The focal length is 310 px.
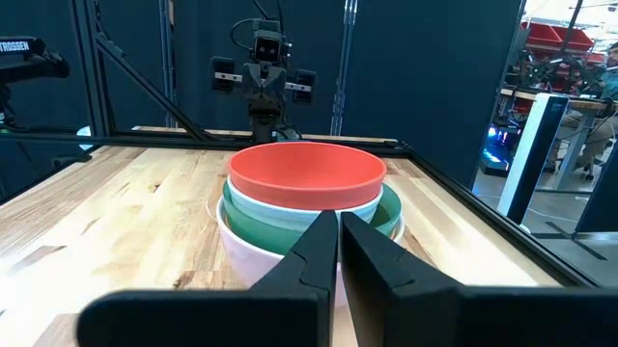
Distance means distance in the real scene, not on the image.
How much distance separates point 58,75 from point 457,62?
5.527 ft

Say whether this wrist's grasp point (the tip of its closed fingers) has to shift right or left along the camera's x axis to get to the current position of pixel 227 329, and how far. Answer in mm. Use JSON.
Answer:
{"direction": "left", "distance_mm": 19}

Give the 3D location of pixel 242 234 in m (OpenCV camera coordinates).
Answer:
(-0.053, 0.049, 0.254)

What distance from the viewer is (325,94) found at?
1.632 meters

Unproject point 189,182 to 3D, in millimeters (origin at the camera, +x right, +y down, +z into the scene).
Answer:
(-212, 15, 557)

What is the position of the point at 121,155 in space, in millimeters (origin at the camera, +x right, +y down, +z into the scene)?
(-391, -39, 650)

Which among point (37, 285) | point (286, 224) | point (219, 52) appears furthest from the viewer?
point (219, 52)

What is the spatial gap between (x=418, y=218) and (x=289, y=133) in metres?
0.399

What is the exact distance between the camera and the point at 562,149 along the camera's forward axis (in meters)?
3.375

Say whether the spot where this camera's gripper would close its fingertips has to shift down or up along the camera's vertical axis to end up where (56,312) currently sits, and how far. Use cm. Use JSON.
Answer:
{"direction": "down", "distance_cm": 10.6}

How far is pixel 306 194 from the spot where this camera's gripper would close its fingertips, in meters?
0.126

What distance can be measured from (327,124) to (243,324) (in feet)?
5.525

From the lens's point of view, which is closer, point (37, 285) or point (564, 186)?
point (37, 285)

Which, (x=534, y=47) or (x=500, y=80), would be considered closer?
(x=500, y=80)

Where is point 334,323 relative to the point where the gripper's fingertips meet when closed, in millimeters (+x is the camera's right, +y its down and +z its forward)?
(14, 122, 185)

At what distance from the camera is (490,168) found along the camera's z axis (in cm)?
330.7

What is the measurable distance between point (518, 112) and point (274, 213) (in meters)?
4.157

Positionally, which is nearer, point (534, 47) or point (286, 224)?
point (286, 224)

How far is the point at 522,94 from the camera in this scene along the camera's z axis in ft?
10.680

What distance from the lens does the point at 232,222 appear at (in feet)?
0.868

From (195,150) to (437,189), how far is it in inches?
21.00

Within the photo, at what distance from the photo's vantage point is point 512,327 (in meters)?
0.035

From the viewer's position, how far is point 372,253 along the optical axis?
2.85 inches

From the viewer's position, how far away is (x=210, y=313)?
3.3cm

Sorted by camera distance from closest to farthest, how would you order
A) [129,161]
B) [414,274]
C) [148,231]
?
[414,274]
[148,231]
[129,161]

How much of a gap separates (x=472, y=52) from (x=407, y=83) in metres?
0.364

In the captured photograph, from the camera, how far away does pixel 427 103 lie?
66.81 inches
